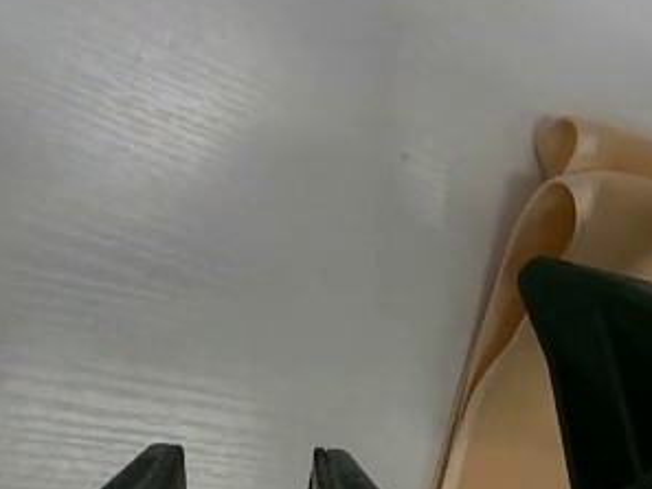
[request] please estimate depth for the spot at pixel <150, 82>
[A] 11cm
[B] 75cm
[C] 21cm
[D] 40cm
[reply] C
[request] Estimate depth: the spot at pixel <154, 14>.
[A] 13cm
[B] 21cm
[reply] B
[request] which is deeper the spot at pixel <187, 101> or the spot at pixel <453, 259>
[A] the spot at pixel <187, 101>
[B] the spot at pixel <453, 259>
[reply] B
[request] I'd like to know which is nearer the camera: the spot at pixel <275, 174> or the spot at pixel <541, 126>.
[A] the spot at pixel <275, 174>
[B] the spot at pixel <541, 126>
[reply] A
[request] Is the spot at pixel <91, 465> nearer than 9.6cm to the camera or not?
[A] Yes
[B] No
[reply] B
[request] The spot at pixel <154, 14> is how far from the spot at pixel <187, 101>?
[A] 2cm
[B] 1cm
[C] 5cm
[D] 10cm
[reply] A
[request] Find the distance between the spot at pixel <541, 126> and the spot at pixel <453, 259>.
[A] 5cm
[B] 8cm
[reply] A
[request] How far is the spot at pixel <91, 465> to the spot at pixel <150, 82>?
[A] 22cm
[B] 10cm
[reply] B
